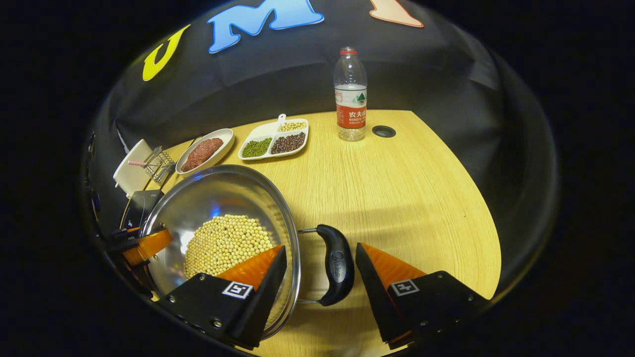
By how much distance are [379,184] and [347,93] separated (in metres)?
0.182

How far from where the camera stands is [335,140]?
1.070 feet

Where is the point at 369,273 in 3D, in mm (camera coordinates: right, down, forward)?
(38, 78, 97)

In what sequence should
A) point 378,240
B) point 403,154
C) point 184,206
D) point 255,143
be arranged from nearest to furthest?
point 378,240, point 184,206, point 403,154, point 255,143

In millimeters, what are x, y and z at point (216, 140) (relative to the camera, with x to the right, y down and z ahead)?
(-309, -145, 395)

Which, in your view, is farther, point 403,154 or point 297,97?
point 297,97

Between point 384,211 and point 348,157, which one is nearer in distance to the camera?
point 384,211

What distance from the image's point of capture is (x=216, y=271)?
0.151 metres

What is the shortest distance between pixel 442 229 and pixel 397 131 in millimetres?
265

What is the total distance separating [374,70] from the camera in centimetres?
30.3

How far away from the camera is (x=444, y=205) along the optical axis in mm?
180

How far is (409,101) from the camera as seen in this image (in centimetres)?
36.5

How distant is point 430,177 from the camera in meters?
0.220

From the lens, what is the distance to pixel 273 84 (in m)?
0.355

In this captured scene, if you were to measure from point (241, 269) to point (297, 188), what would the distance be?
6.80 inches

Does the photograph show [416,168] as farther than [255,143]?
No

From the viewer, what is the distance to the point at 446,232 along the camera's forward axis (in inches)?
5.97

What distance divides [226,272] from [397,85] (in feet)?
1.765

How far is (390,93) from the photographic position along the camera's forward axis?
356 mm

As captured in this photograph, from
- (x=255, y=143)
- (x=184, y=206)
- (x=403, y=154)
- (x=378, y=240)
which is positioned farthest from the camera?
(x=255, y=143)

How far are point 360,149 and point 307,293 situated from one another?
280 mm

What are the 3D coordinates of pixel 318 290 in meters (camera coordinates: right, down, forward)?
(-0.001, 0.137, 0.140)

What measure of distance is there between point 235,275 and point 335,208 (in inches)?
6.23
